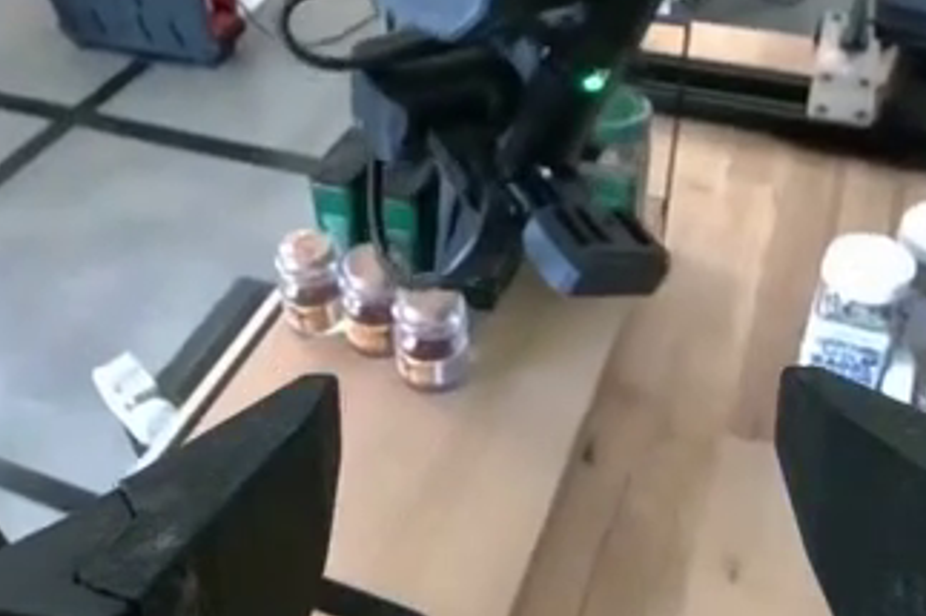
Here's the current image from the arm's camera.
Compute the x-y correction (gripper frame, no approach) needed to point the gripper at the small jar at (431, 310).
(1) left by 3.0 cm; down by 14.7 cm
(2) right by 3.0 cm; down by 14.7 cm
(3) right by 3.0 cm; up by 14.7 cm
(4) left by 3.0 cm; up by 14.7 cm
1
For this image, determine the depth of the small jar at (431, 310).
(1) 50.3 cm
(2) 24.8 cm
1
